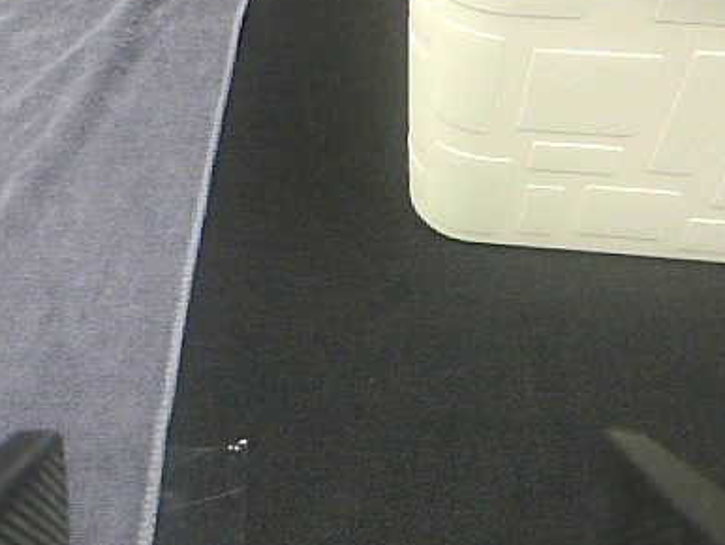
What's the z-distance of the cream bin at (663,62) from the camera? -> about 344 mm
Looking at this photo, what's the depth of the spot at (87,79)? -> about 513 mm
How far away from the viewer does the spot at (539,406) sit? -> about 396 mm
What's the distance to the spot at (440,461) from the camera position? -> about 379 mm
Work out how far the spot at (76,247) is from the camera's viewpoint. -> about 440 mm
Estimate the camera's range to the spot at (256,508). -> about 363 mm
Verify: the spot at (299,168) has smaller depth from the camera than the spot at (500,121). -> no
